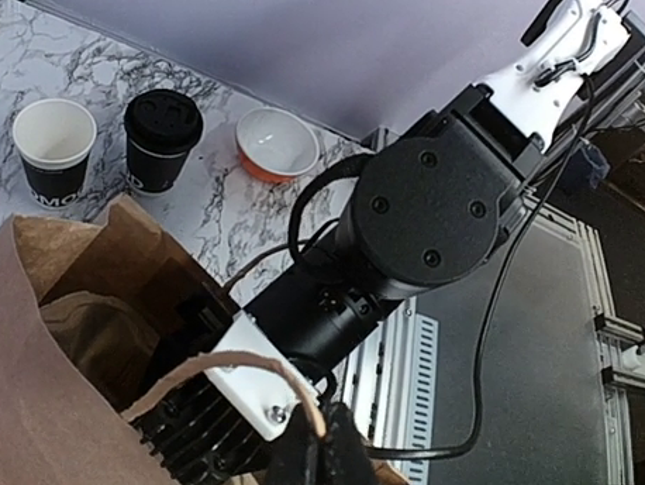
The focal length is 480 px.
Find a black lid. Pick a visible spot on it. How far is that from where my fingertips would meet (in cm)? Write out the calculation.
Where the fingertips would meet: pixel (321, 420), depth ≈ 9.3 cm
Black lid: pixel (162, 120), depth ≈ 48.6 cm
Ahead = object depth - fingertip depth = 48.6 - 9.3 = 39.3 cm
Right of the fingertips ≈ -16.5 cm
Down from the fingertips ≈ -10.8 cm
Straight-line distance = sqrt(ahead^2 + right^2 + down^2) = sqrt(39.3^2 + (-16.5)^2 + (-10.8)^2) = 44.0 cm
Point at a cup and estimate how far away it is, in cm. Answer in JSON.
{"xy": [52, 131], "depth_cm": 47.1}
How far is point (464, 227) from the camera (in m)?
0.172
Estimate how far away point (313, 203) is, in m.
0.662
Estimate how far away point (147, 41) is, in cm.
78.3
